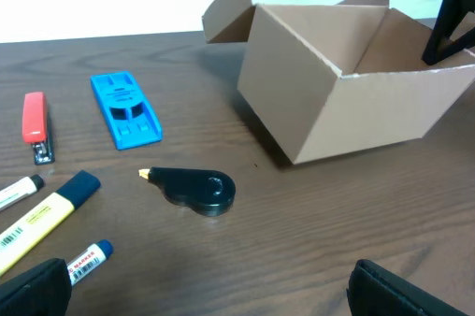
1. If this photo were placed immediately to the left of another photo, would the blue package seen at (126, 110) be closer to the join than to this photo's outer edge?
No
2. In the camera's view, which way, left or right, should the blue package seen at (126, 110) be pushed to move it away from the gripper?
Left
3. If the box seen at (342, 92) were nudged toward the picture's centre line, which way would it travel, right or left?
Left
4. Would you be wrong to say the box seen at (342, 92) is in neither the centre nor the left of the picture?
No
